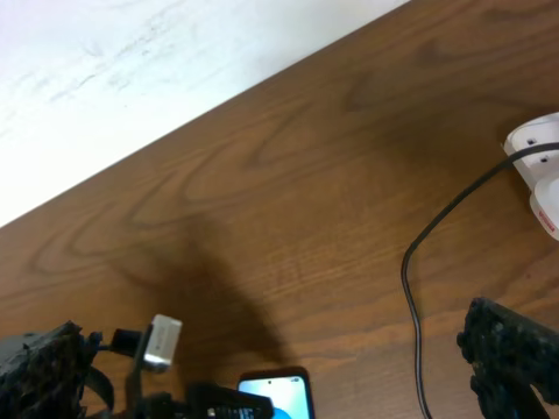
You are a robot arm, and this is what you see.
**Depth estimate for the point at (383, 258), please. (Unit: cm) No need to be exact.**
37 cm

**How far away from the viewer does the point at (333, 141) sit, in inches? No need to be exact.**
17 in

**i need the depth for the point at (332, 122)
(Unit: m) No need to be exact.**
0.44 m

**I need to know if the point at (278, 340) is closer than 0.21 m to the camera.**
nope

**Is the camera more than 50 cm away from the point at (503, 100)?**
nope

